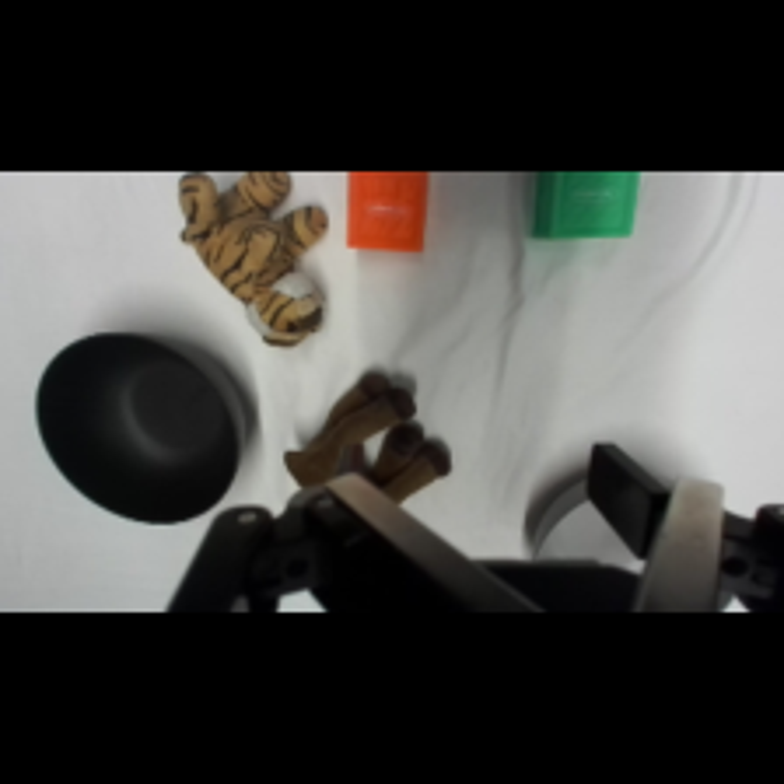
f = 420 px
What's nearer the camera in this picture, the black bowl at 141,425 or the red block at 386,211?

The red block

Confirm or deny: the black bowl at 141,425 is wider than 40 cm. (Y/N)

N

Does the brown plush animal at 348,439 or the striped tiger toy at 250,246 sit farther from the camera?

The brown plush animal

